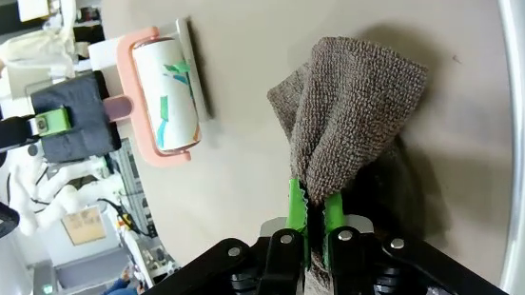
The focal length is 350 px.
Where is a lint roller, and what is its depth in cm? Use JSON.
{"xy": [157, 68], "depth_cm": 30.3}
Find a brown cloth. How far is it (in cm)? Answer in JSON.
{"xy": [342, 107], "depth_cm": 12.4}
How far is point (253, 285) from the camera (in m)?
0.094
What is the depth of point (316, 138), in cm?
13.2
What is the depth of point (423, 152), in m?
0.150
